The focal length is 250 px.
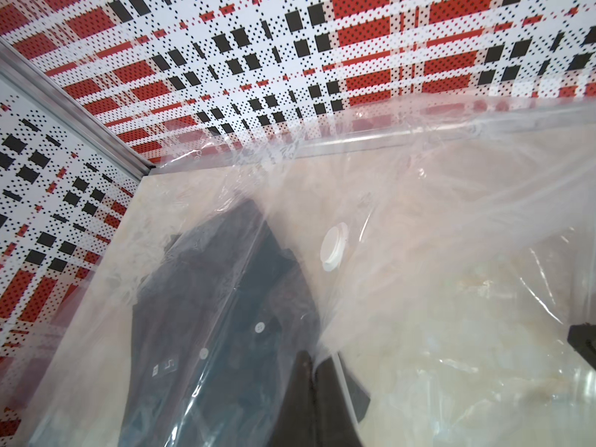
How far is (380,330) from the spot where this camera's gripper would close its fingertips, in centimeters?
21.5

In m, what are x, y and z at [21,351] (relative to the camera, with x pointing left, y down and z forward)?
(0.439, 0.190, 0.422)

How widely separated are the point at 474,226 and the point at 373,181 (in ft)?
0.466

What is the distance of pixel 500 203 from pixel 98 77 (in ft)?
2.083

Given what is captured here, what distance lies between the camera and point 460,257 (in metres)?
0.288

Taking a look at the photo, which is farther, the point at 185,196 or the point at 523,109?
the point at 185,196

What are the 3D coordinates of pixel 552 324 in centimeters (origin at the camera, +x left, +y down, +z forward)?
(-25.1, 9.3, 23.4)

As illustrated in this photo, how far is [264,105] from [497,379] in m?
0.470

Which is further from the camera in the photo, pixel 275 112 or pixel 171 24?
pixel 275 112

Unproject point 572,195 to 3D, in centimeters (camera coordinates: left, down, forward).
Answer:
(-32.6, -3.2, 27.9)

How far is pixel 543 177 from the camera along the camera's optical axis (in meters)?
0.299

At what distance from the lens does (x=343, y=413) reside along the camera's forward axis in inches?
2.55

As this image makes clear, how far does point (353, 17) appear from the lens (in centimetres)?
31.4

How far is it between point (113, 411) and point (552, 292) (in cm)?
52.8

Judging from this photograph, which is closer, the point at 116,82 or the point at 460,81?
the point at 460,81

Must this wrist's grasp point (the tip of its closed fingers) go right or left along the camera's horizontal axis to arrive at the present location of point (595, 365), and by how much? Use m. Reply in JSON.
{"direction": "right", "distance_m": 0.224}

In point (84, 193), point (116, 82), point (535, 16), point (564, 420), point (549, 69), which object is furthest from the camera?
point (84, 193)

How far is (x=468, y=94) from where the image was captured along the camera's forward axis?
14.77 inches

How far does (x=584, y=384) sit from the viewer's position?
0.210 m

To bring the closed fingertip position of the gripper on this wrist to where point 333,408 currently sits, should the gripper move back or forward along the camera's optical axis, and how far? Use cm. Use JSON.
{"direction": "back", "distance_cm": 2.9}

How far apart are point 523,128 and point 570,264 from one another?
7.63 inches

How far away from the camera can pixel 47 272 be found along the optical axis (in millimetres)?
456

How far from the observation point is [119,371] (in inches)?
14.02

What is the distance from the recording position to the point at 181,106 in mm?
468

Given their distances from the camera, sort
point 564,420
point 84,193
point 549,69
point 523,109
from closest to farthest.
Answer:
point 564,420
point 549,69
point 523,109
point 84,193

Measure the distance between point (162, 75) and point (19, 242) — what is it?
34.1 centimetres

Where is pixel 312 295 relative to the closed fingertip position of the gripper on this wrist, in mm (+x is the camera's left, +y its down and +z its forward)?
(-15, 37, 227)
